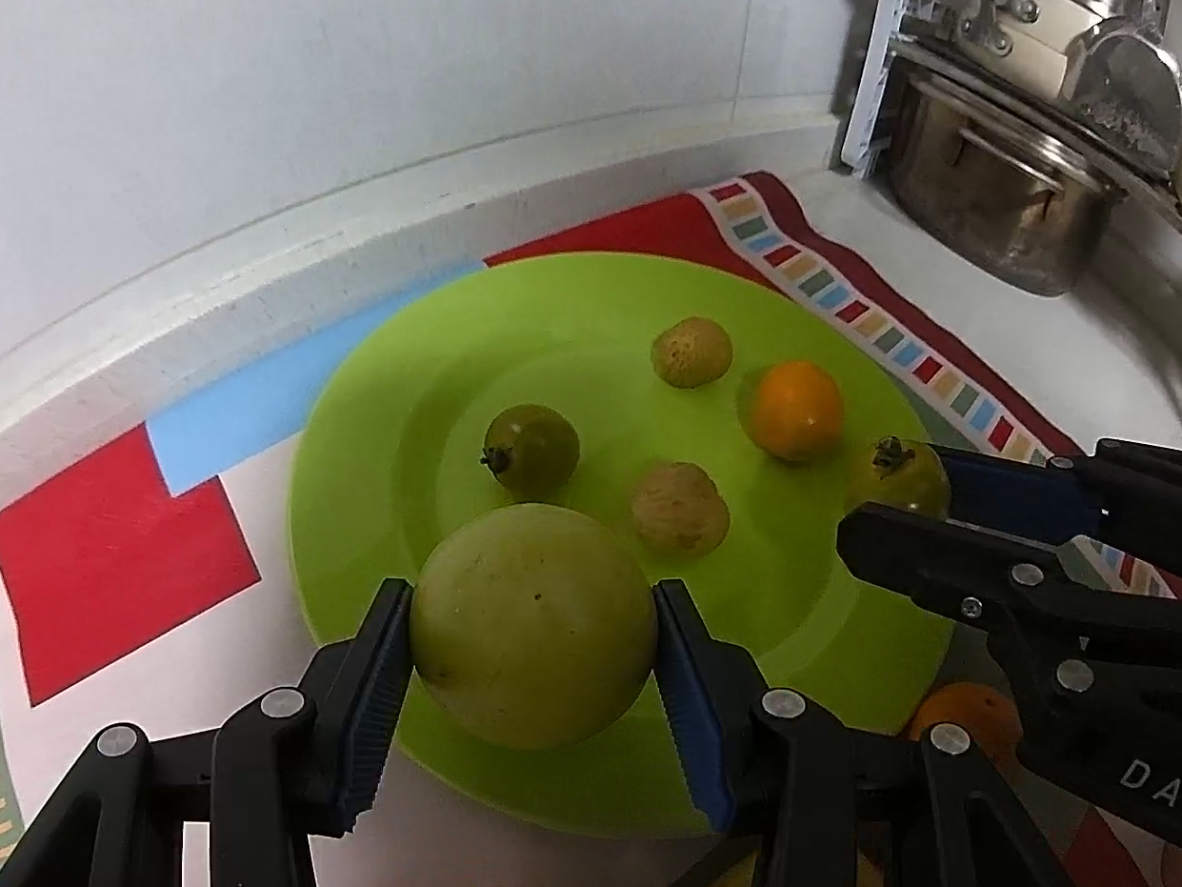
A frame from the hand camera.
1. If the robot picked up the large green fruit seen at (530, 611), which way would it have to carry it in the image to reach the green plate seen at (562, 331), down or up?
up
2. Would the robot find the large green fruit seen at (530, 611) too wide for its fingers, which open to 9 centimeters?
No
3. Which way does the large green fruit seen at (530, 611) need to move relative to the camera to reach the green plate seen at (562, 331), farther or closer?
farther
